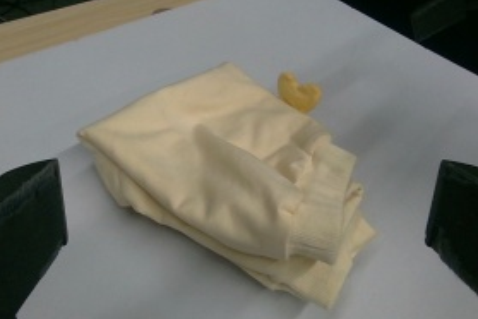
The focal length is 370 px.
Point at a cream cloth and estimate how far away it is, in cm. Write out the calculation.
Pixel: (218, 162)
Edge pixels: (128, 106), (362, 244)
Apparent size = sqrt((362 - 128)^2 + (244 - 106)^2) = 272 px
True size: about 20.4 cm
Distance from the camera = focal length * true size / apparent size = 370 * 20.4 / 272 = 27.7 cm
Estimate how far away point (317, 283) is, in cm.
23.0
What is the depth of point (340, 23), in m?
0.535
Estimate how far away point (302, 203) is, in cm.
22.1
